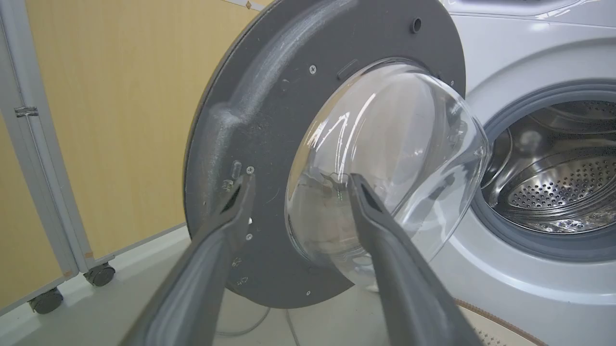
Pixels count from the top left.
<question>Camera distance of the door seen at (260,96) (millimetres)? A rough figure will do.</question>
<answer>approximately 196 mm</answer>
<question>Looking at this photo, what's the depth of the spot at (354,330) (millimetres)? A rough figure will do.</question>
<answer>approximately 620 mm</answer>
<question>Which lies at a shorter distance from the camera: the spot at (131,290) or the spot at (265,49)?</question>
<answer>the spot at (265,49)</answer>
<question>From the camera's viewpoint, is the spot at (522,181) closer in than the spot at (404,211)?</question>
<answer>no</answer>
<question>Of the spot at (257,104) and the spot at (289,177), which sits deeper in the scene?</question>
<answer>the spot at (289,177)</answer>
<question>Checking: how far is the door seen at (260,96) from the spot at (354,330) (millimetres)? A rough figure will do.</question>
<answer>approximately 671 mm</answer>
